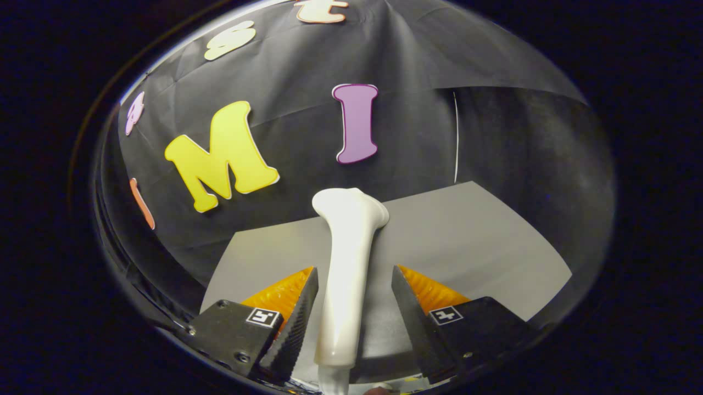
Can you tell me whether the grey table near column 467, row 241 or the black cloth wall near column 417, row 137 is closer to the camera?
The grey table is closer to the camera.
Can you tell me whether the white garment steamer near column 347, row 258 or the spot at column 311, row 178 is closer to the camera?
The white garment steamer near column 347, row 258 is closer to the camera.
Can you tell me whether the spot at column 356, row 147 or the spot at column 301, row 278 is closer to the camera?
The spot at column 301, row 278 is closer to the camera.
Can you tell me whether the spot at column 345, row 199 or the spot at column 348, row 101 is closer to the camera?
The spot at column 345, row 199 is closer to the camera.
